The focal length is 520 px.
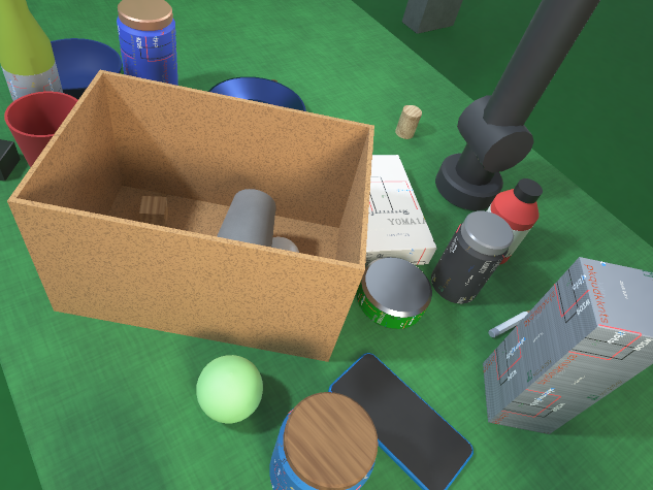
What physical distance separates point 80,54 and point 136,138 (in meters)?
0.30

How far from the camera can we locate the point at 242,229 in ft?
1.74

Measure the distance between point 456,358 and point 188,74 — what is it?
612 mm

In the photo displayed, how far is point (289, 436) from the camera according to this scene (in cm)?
40.7

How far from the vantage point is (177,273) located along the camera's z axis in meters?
0.47

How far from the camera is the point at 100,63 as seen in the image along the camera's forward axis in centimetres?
79.8

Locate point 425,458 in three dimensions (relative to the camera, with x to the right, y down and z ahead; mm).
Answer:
(96, 209, 510)

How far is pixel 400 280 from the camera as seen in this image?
2.003 ft

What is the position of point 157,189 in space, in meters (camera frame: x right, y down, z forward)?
(-0.221, -0.072, 0.666)

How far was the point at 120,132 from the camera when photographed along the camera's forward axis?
23.63 inches

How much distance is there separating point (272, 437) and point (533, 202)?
1.330 ft

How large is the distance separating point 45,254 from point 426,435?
0.41 m

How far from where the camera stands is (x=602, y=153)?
259.7cm

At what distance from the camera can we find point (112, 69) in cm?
78.7

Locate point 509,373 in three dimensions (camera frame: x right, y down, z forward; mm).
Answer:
(184, 131, 530)

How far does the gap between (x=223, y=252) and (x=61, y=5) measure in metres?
0.75

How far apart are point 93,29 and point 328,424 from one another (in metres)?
0.81

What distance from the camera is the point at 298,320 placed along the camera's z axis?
19.95 inches
